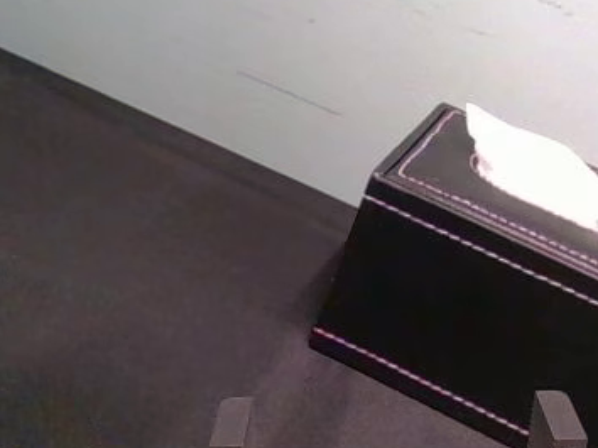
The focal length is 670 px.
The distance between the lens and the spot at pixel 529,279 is 25 cm.
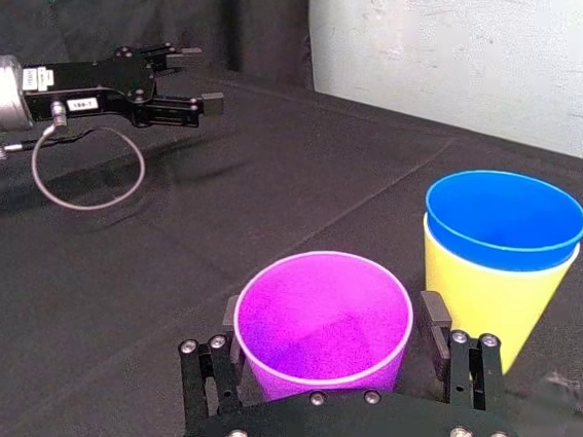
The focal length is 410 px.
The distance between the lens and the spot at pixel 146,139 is 52 cm.
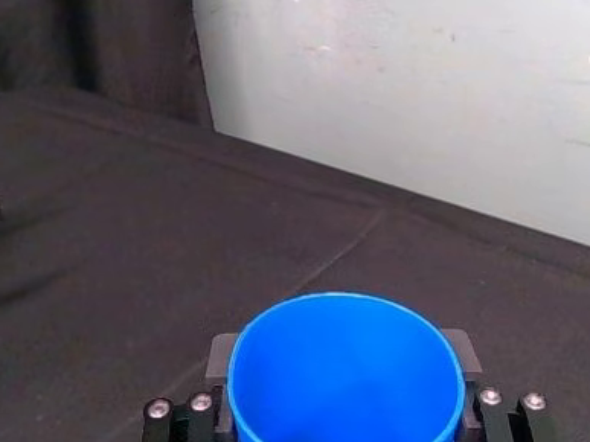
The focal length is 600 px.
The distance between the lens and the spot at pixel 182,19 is 83 cm.
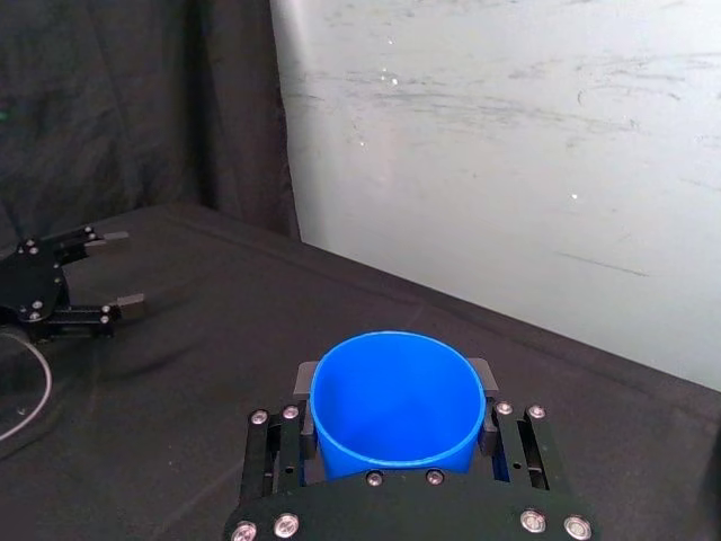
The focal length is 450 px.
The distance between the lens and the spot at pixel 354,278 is 53 cm.
